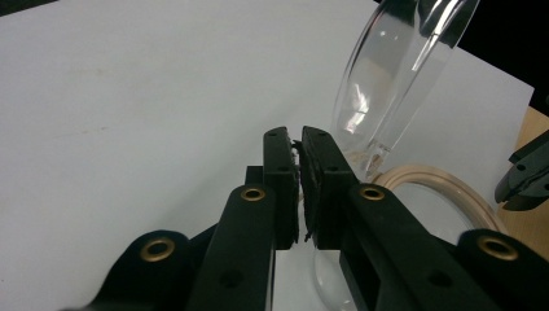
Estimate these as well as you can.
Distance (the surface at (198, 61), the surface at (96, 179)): 164 millimetres
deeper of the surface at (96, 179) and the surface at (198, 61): the surface at (198, 61)
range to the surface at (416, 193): 269 millimetres
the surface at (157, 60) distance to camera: 297 millimetres
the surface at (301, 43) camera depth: 371 millimetres
